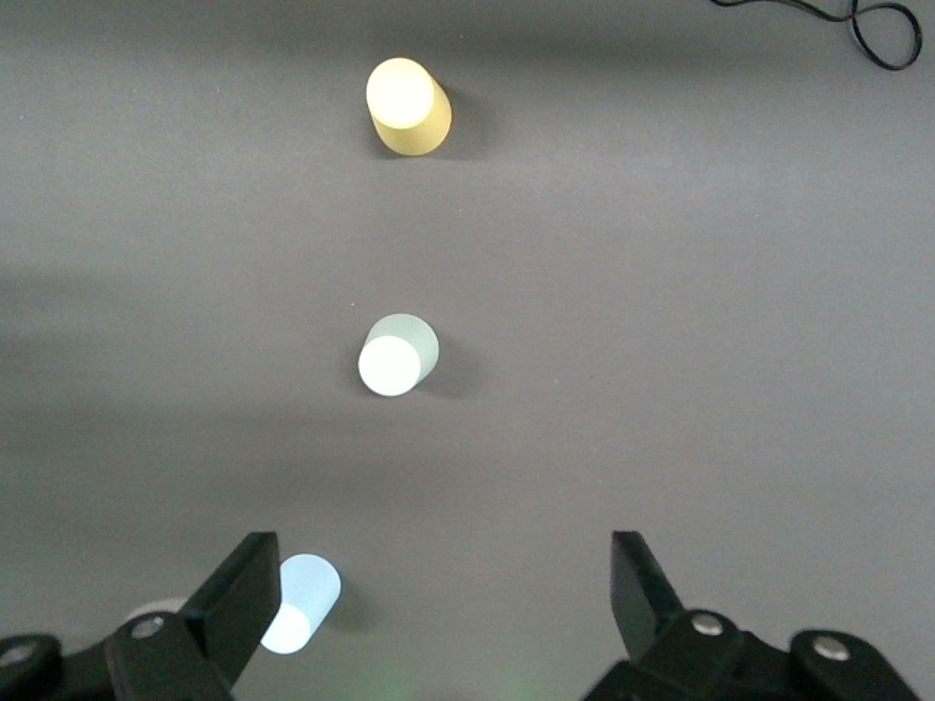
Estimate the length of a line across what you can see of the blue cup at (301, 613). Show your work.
Real size ≈ 10.5 cm
Edges: (292, 653), (316, 555)
Size in pixels = √((316 - 292)² + (653 - 555)²) = 101 px
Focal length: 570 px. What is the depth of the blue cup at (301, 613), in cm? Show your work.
Distance = focal length · real size / size in pixels = 570 · 10.5 / 101 = 59.3 cm
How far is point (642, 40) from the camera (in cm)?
53.4
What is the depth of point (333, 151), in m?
0.561
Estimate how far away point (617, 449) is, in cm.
61.0
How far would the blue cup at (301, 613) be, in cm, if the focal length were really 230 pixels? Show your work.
Distance = focal length · real size / size in pixels = 230 · 10.5 / 101 = 23.9 cm
